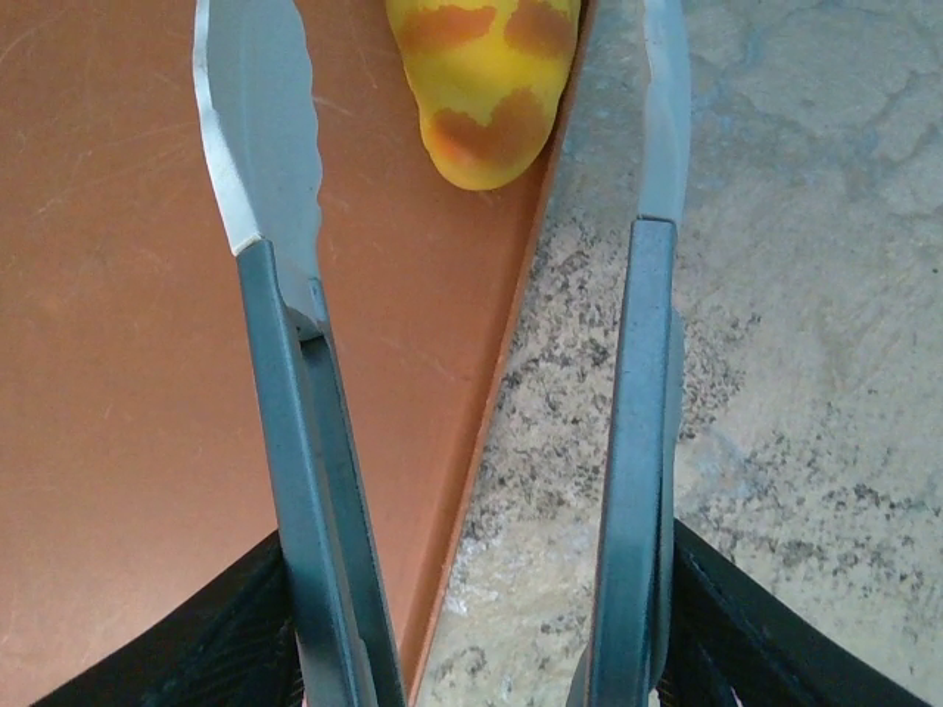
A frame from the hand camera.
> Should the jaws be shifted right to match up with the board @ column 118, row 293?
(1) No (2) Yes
(1) No
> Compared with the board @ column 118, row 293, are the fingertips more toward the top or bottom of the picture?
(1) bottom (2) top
(1) bottom
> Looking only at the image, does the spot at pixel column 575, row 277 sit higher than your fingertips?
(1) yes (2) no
(1) yes
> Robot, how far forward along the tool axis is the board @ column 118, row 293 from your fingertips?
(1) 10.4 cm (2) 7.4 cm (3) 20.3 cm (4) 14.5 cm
(1) 10.4 cm
